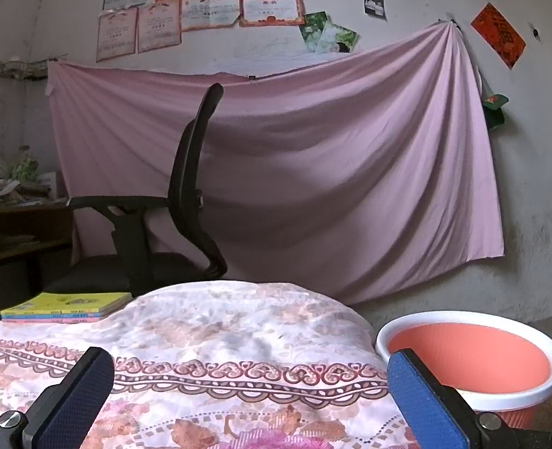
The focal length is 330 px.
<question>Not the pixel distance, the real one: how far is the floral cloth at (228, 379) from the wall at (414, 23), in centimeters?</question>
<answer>167 centimetres</answer>
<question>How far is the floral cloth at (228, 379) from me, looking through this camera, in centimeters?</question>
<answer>25 centimetres</answer>
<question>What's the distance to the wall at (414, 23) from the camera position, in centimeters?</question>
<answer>128 centimetres</answer>
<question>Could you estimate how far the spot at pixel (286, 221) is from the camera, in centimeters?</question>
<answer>123 centimetres</answer>
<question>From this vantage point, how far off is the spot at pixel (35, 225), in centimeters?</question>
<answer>98 centimetres</answer>
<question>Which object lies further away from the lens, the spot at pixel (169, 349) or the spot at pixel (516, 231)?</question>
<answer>The spot at pixel (516, 231)</answer>
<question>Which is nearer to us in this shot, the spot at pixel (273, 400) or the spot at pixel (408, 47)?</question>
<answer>The spot at pixel (273, 400)</answer>
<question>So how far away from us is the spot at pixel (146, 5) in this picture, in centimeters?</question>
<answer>121 centimetres</answer>
